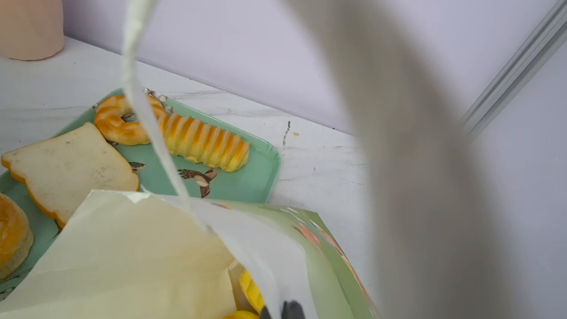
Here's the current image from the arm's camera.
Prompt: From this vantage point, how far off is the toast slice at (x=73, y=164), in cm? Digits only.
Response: 38.7

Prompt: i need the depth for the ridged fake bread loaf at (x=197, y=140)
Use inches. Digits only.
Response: 17.5

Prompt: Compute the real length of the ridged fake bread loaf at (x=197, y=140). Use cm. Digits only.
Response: 13.6

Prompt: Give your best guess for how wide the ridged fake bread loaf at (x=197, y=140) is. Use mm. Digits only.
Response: 59

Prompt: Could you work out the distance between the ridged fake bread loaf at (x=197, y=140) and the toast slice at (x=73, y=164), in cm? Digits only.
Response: 15.9

